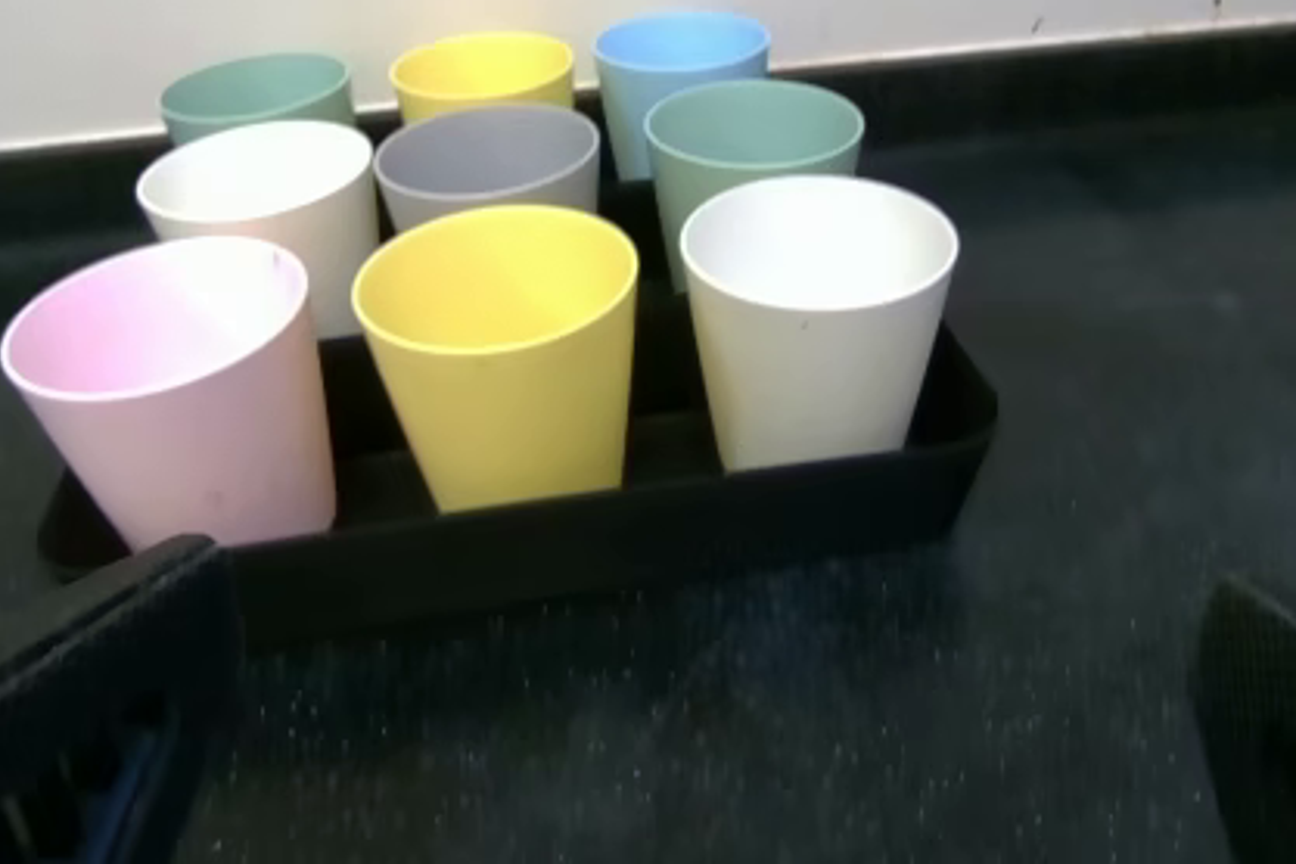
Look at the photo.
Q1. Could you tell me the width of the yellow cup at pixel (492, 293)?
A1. approximately 0.062 m

